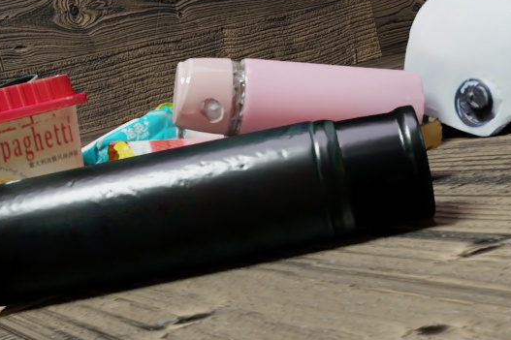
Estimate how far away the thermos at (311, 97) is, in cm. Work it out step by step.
Edges: (173, 96), (424, 96)
Actual size across the view ≈ 20.6 cm
Size in pixels = 424 - 173 = 251 px
Focal length ≈ 890 px
Depth = focal length * actual size / size in pixels = 890 * 20.6 / 251 = 73.0 cm
